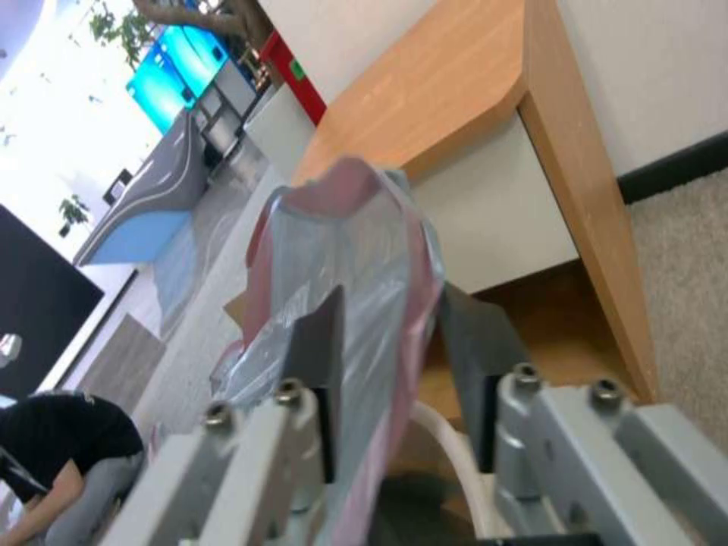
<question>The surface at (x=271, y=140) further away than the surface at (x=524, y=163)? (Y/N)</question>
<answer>Y</answer>
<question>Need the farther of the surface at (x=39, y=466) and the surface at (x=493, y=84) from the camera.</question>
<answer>the surface at (x=39, y=466)</answer>
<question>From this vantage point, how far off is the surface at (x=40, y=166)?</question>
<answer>3.90 m</answer>
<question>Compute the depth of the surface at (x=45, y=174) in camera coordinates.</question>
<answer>3.92 m</answer>
